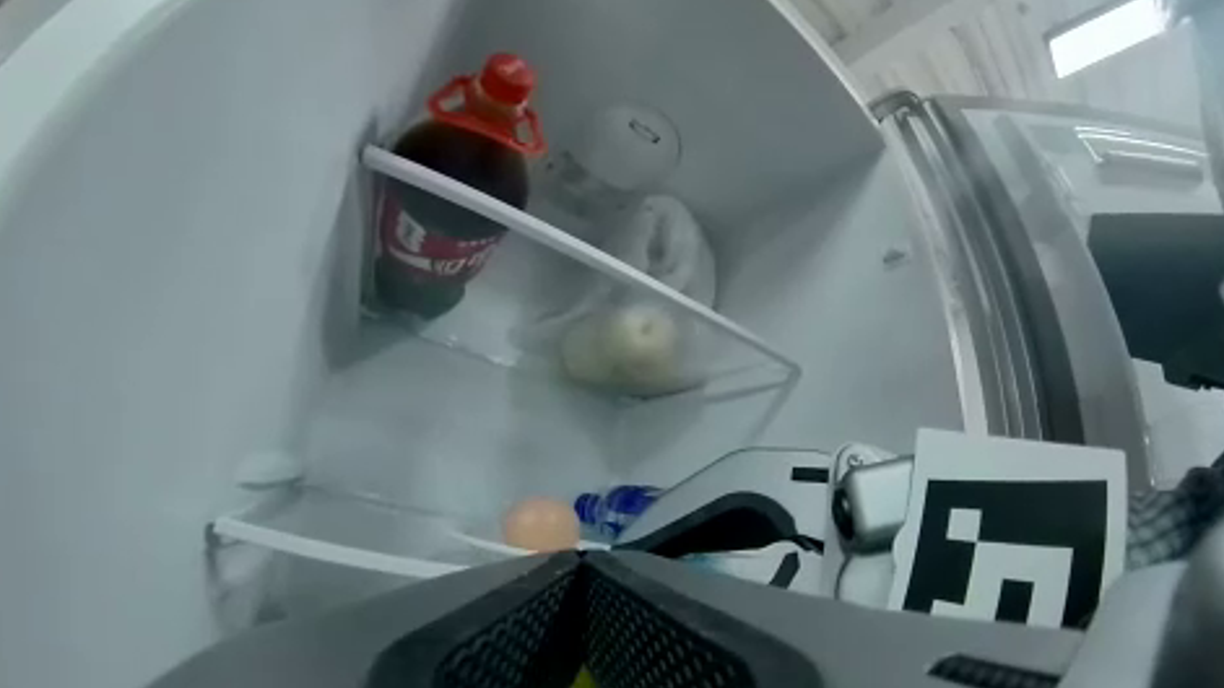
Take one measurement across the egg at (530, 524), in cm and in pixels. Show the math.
Real size ≈ 4.5 cm
Edge pixels: (505, 524), (575, 524)
Apparent size = 575 - 505 = 70 px
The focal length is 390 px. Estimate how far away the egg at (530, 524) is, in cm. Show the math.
Distance from the camera = focal length · real size / apparent size = 390 · 4.5 / 70 = 25.1 cm
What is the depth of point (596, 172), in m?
0.422
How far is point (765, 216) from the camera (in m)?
0.442
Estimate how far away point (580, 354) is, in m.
0.470
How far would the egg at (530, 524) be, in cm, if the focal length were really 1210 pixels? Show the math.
Distance from the camera = focal length · real size / apparent size = 1210 · 4.5 / 70 = 77.8 cm
